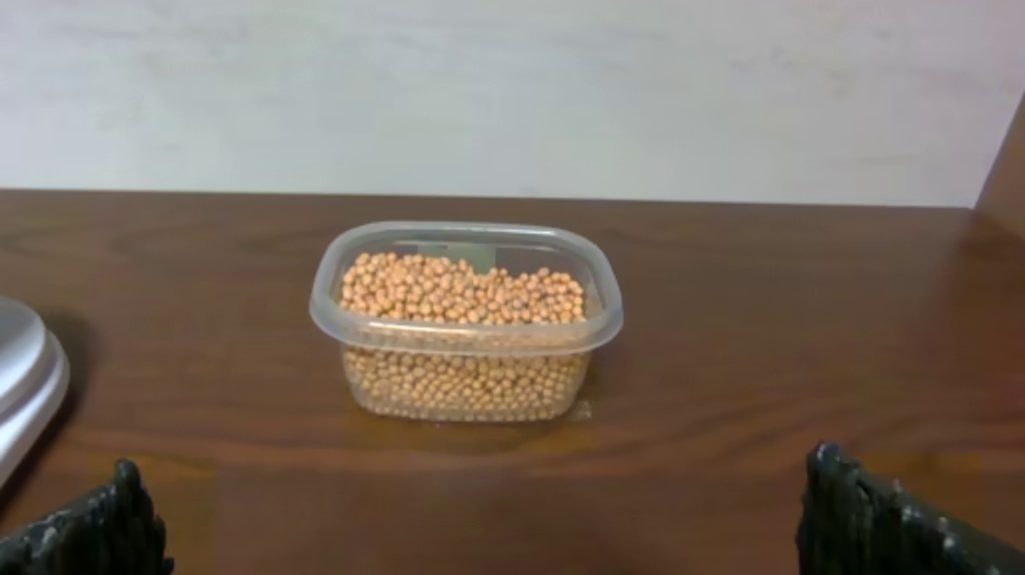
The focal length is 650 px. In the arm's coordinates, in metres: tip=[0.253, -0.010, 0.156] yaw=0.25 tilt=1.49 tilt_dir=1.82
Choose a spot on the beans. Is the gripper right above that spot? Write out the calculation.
Beans: pixel (466, 290)
Where the gripper would land: below the image
Offset right in the image ≈ 0.002 m
Offset up in the image ≈ 0.270 m
Image right, in the arm's axes = (cos(yaw), sin(yaw)) = (cos(0.25), sin(0.25)) = (0.969, 0.247)
Image up, in the arm's axes = (-sin(yaw), cos(yaw)) = (-0.247, 0.969)
Move = offset right · image right + offset up · image up = 0.002 · (0.969, 0.247) + 0.270 · (-0.247, 0.969) = (-0.065, 0.262) m
Goal = tip + move = (0.253, -0.010) + (-0.065, 0.262) = (0.188, 0.252) m
Distance to move = √((-0.065)² + 0.262²) = 0.270 m
Lined up (within 0.02 m)? 0.270 ≥ 0.02, so no
